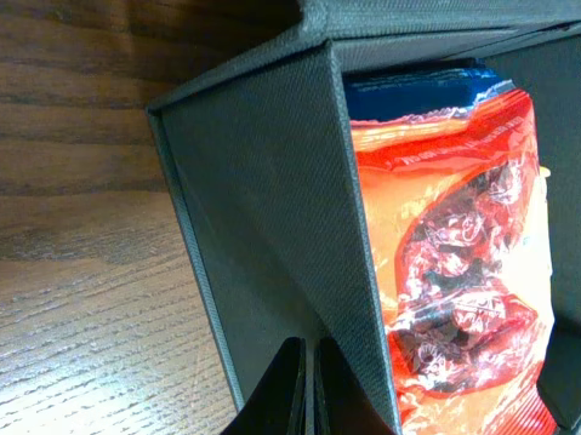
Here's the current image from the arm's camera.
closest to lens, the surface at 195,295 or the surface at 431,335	surface at 431,335
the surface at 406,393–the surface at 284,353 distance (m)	0.049
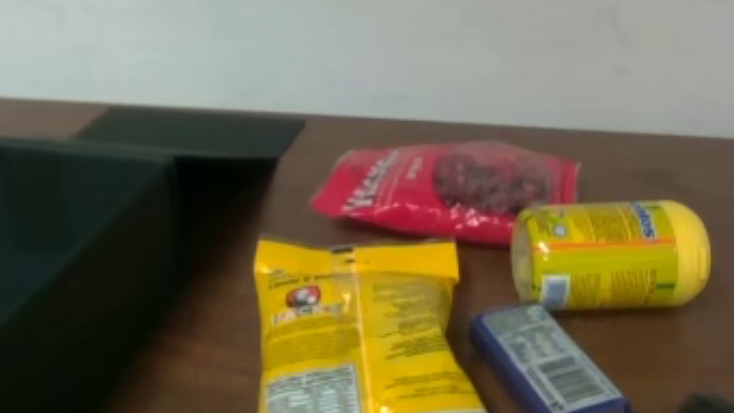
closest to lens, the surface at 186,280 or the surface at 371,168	surface at 186,280
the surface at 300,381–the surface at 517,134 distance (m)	0.360
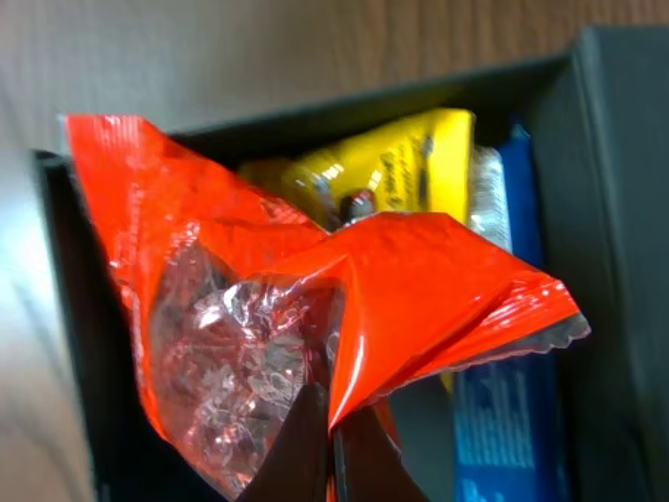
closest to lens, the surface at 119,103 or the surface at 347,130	surface at 347,130
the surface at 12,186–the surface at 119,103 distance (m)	0.076
